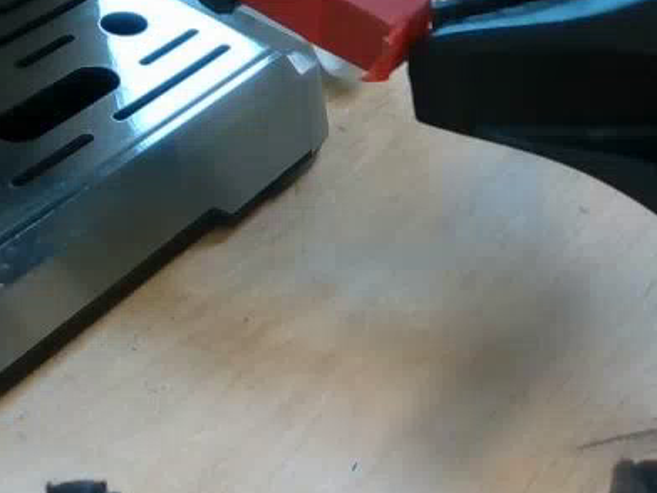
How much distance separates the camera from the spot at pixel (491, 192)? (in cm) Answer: 46.1
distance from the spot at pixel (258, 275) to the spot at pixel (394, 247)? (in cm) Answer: 6.1
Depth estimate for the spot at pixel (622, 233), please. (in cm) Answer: 44.9
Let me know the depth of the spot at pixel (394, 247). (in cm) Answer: 42.5
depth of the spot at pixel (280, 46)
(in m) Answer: 0.421
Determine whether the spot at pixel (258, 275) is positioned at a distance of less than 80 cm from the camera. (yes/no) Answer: yes
